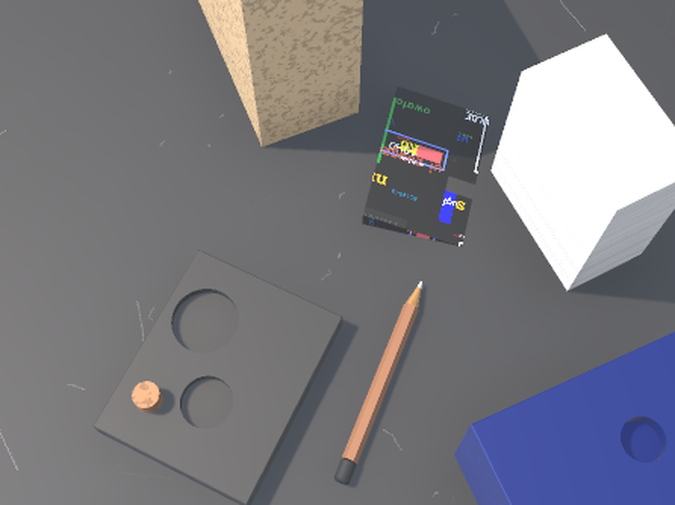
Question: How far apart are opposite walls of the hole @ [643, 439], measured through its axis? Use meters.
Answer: 0.020

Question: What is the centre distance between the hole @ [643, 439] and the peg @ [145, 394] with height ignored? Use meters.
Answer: 0.227

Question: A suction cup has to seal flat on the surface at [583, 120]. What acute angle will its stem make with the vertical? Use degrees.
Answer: 0

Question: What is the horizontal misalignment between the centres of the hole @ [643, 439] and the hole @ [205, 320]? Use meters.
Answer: 0.212

